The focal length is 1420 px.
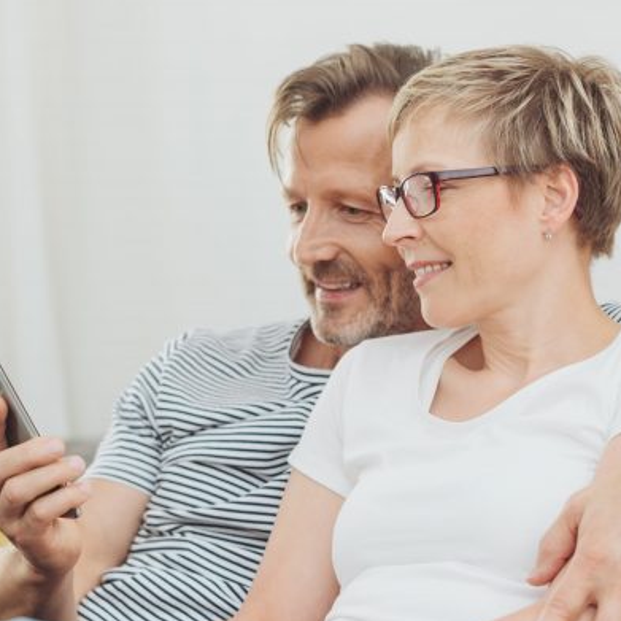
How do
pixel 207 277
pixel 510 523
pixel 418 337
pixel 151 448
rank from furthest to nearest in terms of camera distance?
pixel 207 277
pixel 151 448
pixel 418 337
pixel 510 523

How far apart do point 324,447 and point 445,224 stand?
283mm

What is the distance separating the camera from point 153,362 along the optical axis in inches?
77.7

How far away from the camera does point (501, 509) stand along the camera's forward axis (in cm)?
131

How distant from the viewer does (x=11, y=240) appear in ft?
10.5

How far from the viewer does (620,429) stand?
1329 mm

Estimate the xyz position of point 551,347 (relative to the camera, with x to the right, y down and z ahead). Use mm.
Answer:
(248, 38, 1458)

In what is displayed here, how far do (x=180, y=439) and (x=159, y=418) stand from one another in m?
0.04

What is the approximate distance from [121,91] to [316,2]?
23.1 inches

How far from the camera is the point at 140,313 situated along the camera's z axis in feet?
10.4

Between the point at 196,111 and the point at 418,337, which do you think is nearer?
the point at 418,337

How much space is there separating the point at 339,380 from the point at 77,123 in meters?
1.80

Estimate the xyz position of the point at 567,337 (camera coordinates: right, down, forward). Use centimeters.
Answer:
(26, 3, 146)

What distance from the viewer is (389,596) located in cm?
135

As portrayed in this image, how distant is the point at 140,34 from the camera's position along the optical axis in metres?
3.13

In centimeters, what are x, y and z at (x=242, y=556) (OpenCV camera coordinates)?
(-8, 30, 174)

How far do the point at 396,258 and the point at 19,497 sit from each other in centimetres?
63

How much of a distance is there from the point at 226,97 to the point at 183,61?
5.7 inches

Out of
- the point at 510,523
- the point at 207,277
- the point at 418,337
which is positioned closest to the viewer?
the point at 510,523

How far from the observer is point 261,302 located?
2.93 m

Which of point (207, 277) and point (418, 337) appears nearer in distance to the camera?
point (418, 337)

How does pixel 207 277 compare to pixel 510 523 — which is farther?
pixel 207 277

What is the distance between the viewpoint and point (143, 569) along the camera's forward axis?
1.76 meters
